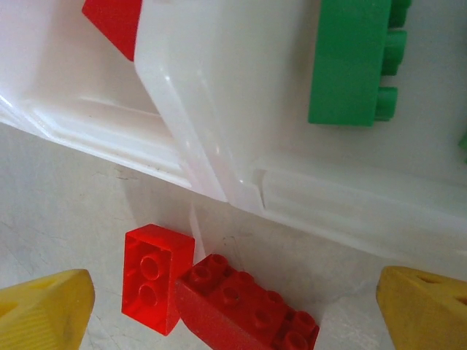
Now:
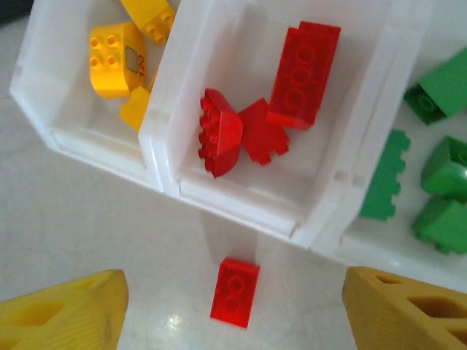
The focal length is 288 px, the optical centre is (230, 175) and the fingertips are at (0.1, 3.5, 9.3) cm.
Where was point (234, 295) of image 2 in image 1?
[149, 283]
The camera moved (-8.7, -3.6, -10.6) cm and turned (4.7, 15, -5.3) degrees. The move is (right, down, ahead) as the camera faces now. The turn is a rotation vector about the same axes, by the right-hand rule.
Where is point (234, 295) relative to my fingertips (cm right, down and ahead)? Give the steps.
Same point in image 1: (149, 283)
Lens distortion: small
Corrected for the turn = (149, 283) rotated by (-4.7, -15, 5.3) degrees = (41, 314)
Shift in x = 41 − 234 = -193 px
Pixels from centre = 41 − 230 = -189 px
Depth = (focal length × move right − pixels from centre × move ahead) / shift = (288 × (-8.7) − (-189) × (-10.6)) / (-193) = (-2505.6 − 2003.4) / (-193) = -4509 / (-193) = 23.4 cm
Right of the camera = (x − centre x) × depth / focal length = (234 − 230) × 23.4 / 288 = 0.3 cm
Down from the camera = (y − centre y) × depth / focal length = (295 − 175) × 23.4 / 288 = 9.8 cm
From the fingertips = (right, down, depth) − fingertips = (0.3, 9.8, 23.4) − (0.1, 3.5, 9.3) = (0.2, 6.3, 14.1) cm
If I closed now, would that point be between the fingertips? no
